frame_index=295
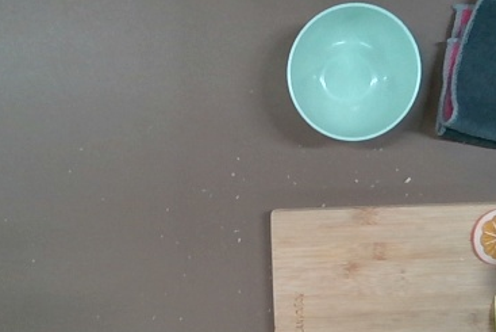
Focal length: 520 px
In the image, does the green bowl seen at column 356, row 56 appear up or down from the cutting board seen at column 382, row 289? up
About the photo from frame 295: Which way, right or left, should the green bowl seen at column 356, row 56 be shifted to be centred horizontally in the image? left
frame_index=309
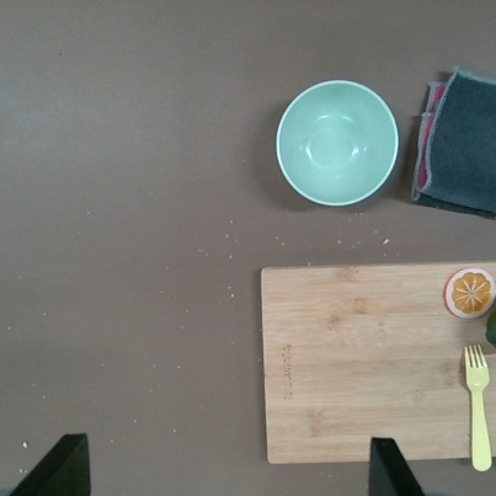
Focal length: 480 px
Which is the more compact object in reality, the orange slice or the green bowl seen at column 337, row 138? the orange slice
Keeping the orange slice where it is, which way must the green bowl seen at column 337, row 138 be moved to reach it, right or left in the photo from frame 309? right
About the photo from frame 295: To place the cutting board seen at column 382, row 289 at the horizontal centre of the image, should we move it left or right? left
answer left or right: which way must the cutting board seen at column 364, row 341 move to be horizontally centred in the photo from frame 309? left
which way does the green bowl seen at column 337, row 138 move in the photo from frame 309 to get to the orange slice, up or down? down
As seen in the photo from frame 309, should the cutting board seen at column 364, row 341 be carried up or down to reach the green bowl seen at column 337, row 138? up
